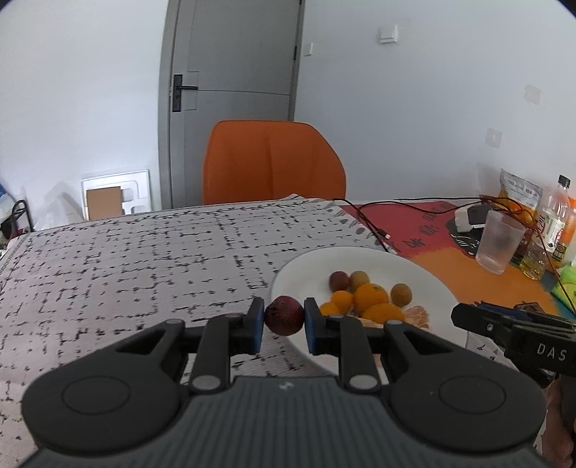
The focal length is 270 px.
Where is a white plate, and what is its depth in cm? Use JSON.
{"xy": [302, 278], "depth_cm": 29.1}
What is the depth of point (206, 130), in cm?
149.5
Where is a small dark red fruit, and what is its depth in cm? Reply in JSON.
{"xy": [284, 312], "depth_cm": 13.0}
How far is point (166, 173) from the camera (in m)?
1.512
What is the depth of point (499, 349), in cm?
21.9
